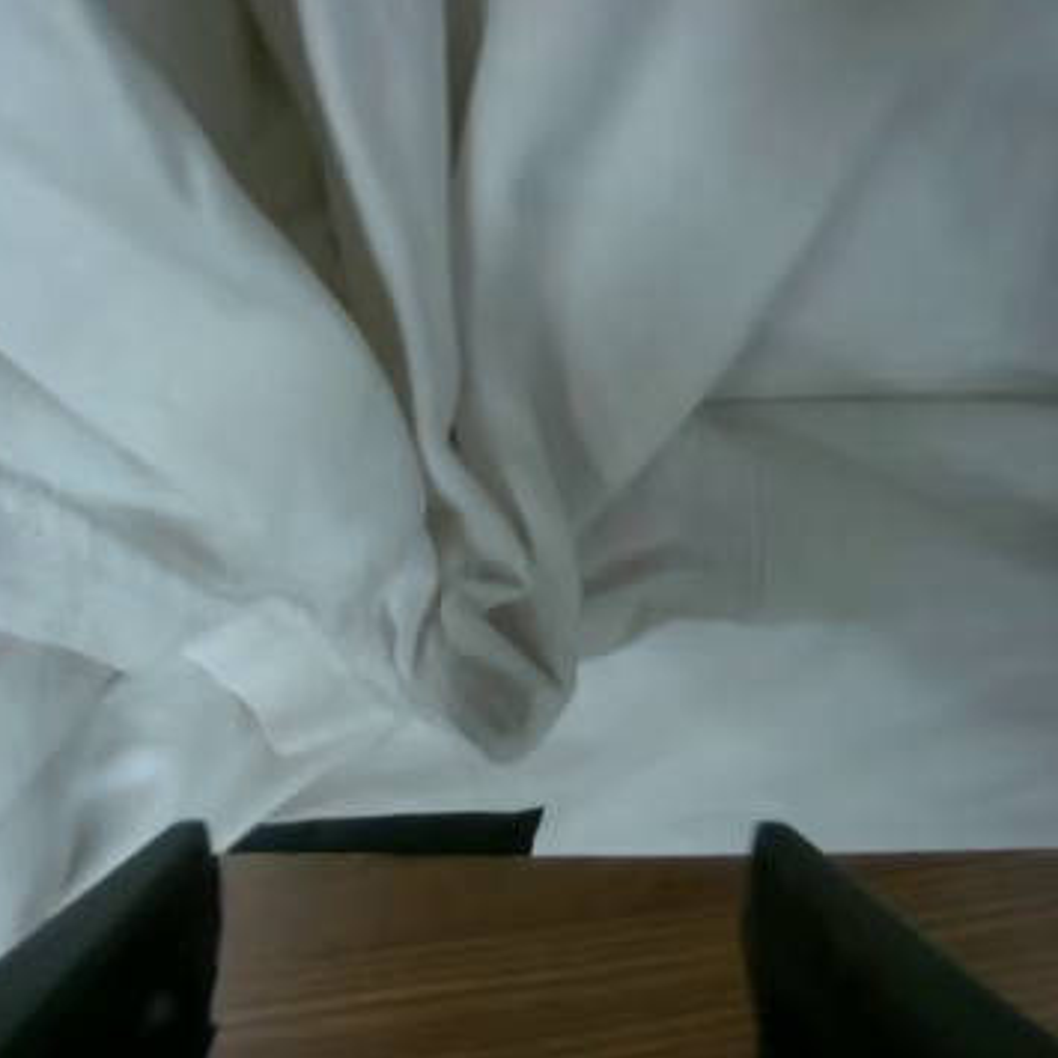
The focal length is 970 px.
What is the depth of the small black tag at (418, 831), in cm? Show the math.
Real size ≈ 6.2 cm
Endpoints: (254, 831), (534, 831)
Size in the image = 534 - 254 = 280 px
Distance = focal length × real size / size in the image = 970 × 6.2 / 280 = 21.5 cm
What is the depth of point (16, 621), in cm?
16.6
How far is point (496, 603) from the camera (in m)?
0.182
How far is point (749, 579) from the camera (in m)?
0.191
